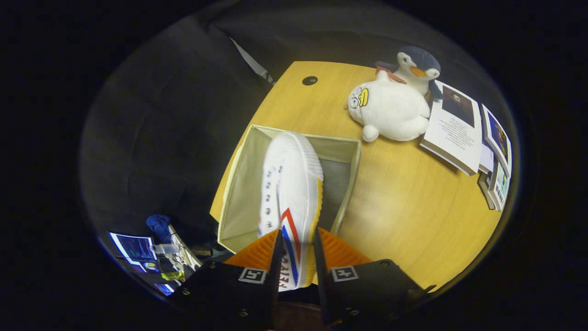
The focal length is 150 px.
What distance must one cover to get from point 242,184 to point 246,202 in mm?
47

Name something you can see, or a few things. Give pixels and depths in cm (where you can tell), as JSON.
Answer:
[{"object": "open box", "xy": [239, 184], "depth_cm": 25.0}, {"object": "white shoe", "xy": [290, 184]}]

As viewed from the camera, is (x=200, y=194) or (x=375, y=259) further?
(x=200, y=194)

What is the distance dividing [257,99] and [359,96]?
0.728 m

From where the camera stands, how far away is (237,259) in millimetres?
83

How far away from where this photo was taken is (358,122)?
34.4 centimetres

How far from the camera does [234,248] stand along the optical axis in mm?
227

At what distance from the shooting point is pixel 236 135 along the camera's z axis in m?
0.801

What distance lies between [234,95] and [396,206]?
2.917 ft

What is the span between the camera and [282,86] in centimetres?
45.5

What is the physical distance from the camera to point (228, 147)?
2.572ft

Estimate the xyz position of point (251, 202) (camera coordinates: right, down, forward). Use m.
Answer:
(-0.094, 0.073, 0.294)

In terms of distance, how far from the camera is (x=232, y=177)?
234mm

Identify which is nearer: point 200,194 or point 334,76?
point 334,76

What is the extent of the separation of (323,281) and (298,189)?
9.1 cm

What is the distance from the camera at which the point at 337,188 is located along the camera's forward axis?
32.7cm

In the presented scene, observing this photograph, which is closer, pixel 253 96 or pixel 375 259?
pixel 375 259

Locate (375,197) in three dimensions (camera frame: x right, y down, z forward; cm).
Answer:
(17.3, 6.6, 30.0)
